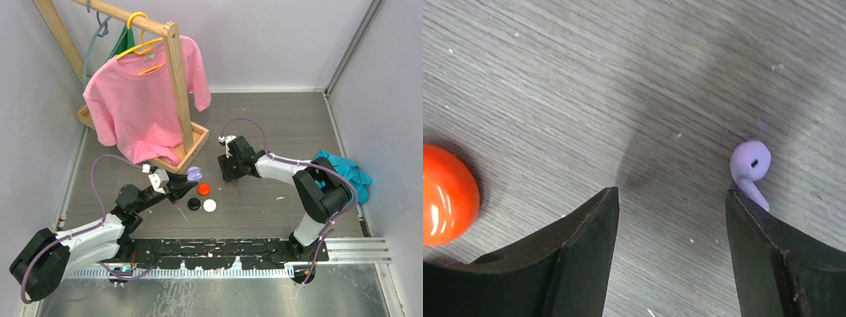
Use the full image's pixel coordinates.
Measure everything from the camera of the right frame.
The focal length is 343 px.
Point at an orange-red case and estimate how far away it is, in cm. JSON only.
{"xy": [437, 193], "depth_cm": 14.8}
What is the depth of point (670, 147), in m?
0.15
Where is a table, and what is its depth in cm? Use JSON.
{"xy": [794, 30], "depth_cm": 12.7}
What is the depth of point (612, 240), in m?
0.13
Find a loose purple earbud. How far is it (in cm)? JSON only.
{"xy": [752, 167], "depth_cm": 14.2}
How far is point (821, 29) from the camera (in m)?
0.13
